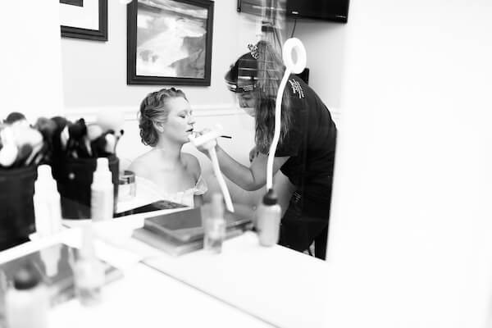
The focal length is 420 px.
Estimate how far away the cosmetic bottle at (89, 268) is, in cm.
75.1
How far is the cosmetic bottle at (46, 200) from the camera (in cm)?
99.7
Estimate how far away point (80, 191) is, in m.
1.016
